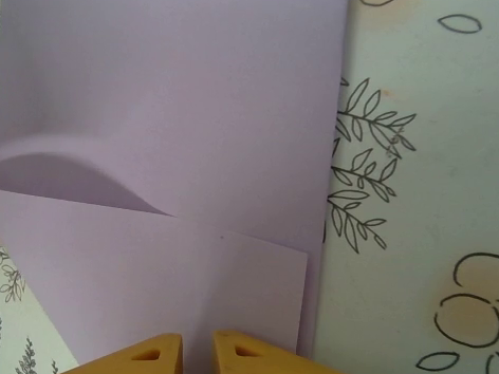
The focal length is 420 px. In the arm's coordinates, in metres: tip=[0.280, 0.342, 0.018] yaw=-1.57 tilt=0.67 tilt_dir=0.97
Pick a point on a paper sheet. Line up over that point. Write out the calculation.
Paper sheet: pixel (163, 79)
Going straight down, the gripper lands at: (205, 349)
Gap right in the image ≈ -0.010 m
Gap up in the image ≈ 0.062 m
Image right, in the arm's axes = (cos(yaw), sin(yaw)) = (cos(-1.57), sin(-1.57)) = (0.001, -1.000)
Image up, in the arm's axes = (-sin(yaw), cos(yaw)) = (1.000, 0.001)
Move = gap right × image right + gap up × image up = -0.010 × (0.001, -1.000) + 0.062 × (1.000, 0.001) = (0.062, 0.010) m
Goal = tip + move = (0.280, 0.342) + (0.062, 0.010) = (0.342, 0.352) m
Length of the move = √(0.062² + 0.010²) = 0.063 m
Lined up to begin with (within 0.02 m)? 0.063 ≥ 0.02, so no
